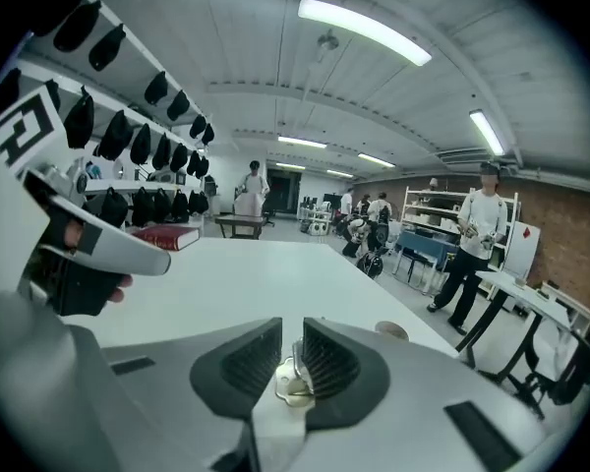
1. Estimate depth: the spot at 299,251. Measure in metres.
0.562 metres from the camera.
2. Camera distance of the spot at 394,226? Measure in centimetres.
About 364.4 centimetres.
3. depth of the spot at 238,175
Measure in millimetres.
The camera is 4659 millimetres from the spot at 238,175.
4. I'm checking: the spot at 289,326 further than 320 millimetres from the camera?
Nope
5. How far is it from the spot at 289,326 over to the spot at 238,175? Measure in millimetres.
That's roughly 5314 millimetres.
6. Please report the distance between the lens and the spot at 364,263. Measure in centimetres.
I'd estimate 186.5 centimetres.
